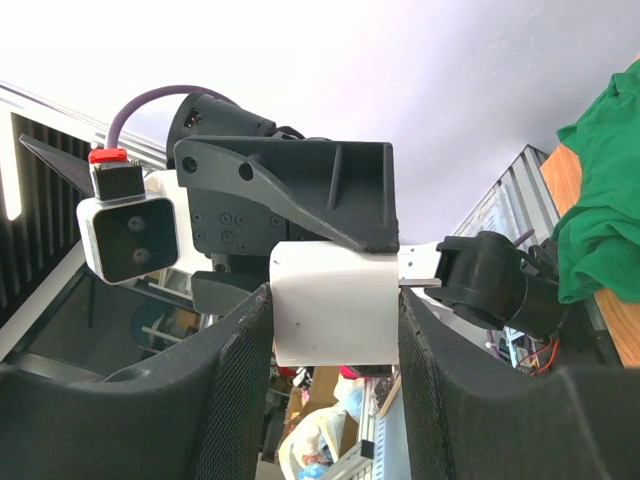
What is the distance between the camera and the point at (106, 202)?
Answer:
223 mm
Compare the point at (606, 317) with the point at (366, 100): which one is closer to the camera?
Answer:
the point at (606, 317)
how far the point at (485, 270) from the point at (580, 183)
Answer:
212 mm
Distance from camera: which is greater, the point at (485, 270) or the point at (580, 183)?
Answer:
the point at (580, 183)
Tell me the distance from the viewpoint to the point at (275, 321).
Answer:
136 mm
Camera-to-point at (509, 295) range?
Answer:
399 mm
